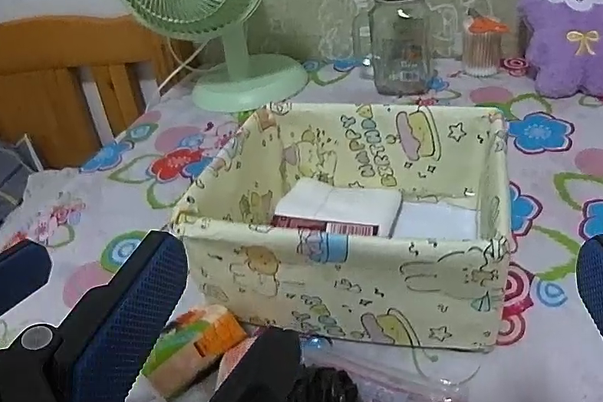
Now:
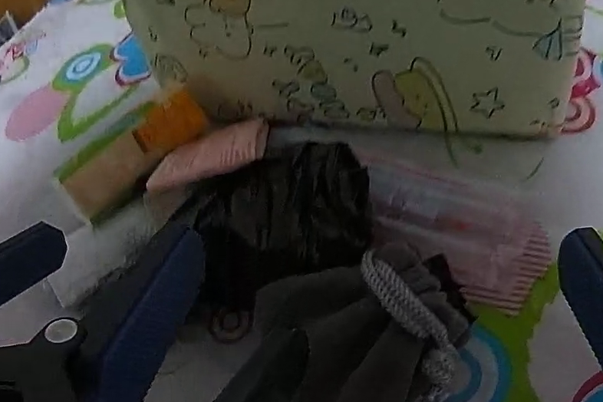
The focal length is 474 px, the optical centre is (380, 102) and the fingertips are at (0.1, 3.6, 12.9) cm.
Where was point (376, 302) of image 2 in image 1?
out of view
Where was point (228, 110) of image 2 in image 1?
[257, 321]
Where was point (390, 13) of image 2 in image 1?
[373, 284]
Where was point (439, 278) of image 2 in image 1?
out of view
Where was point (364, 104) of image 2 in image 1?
[356, 330]
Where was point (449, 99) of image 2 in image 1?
[413, 330]
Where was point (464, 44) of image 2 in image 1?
[423, 302]
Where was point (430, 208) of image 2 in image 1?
out of view
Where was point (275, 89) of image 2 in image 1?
[293, 316]
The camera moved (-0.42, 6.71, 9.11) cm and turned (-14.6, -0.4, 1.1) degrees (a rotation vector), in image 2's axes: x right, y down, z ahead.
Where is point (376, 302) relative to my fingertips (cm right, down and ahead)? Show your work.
In image 1: out of view, so can't triangulate
Depth ≈ 11.8 cm
Right of the camera ≈ -0.1 cm
Down from the camera ≈ 5.3 cm
Offset = (right, down, depth) - fingertips = (-0.1, 5.3, 11.8) - (0.1, 3.6, 12.9) = (-0.2, 1.7, -1.1) cm
Is that point where the fingertips would close? maybe
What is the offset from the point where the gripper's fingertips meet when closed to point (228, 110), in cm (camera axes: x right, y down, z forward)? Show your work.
In image 1: (257, 321)
Lens distortion: too large to triangulate
Depth ≈ 21.9 cm
Right of the camera ≈ -7.3 cm
Down from the camera ≈ 0.4 cm
Offset = (right, down, depth) - fingertips = (-7.3, 0.4, 21.9) - (0.1, 3.6, 12.9) = (-7.4, -3.2, 9.0) cm
Is that point where the fingertips would close? no
